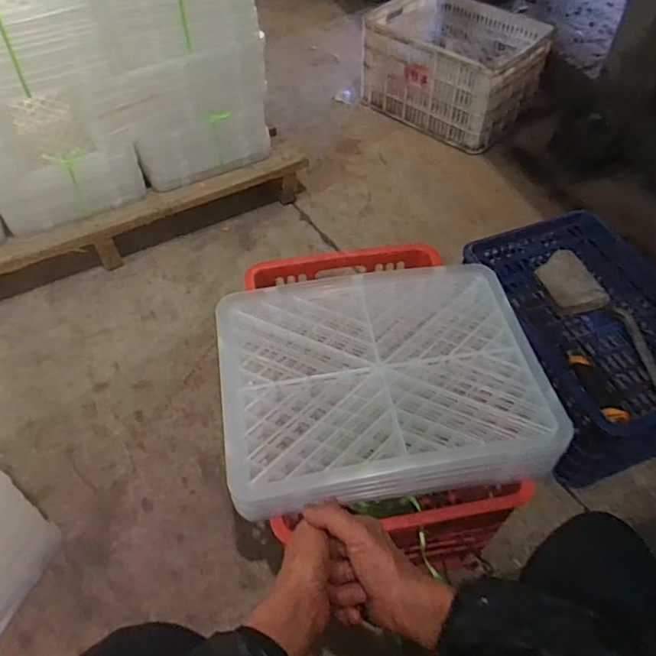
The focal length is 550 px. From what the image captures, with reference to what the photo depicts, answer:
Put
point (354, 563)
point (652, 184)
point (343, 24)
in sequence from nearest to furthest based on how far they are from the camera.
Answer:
point (354, 563), point (652, 184), point (343, 24)

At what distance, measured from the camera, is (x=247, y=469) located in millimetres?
676

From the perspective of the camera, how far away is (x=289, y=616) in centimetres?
45.7

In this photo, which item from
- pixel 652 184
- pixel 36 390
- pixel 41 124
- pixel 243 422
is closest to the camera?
pixel 243 422

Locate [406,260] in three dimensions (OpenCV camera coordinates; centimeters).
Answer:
(14.2, -12.2, 100.0)

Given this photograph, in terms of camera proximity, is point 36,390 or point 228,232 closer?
point 36,390

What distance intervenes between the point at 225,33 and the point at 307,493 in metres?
0.946

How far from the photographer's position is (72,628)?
855 mm

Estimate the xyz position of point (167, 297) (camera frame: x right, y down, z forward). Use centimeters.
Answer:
(-36.9, -7.1, 127.4)

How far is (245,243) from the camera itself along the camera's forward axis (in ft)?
4.518

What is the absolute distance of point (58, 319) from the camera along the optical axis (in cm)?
123.8

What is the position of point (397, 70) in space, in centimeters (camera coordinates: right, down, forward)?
(20.1, -74.1, 159.3)

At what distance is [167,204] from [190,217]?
80 mm

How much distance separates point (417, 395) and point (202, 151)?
83.3 cm

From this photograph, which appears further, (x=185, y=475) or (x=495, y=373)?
(x=185, y=475)

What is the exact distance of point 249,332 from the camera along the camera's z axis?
789mm

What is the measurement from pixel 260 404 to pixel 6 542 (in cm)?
43.3

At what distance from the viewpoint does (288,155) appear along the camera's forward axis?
1.403 m

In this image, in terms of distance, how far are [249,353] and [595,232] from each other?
802 mm

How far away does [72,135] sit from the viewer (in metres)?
1.239

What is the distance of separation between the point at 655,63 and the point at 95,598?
5.244ft

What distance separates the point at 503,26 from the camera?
5.207ft

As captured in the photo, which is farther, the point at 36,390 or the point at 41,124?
the point at 41,124
